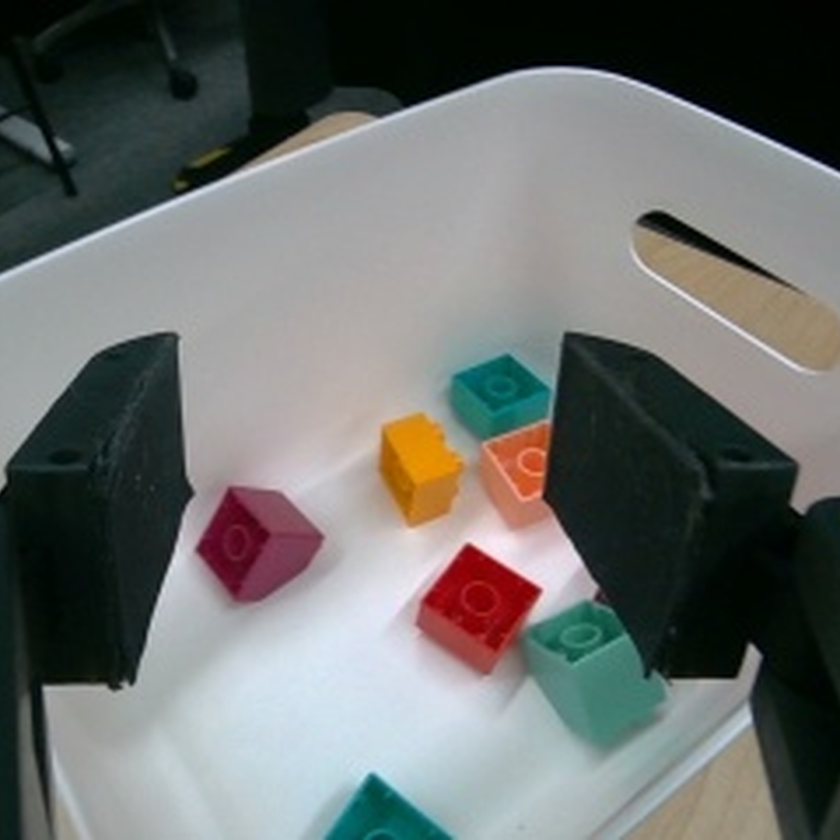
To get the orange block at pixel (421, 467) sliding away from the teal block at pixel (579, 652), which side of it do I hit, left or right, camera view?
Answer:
Right.
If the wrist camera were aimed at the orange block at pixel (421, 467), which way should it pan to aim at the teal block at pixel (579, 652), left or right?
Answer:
Right.
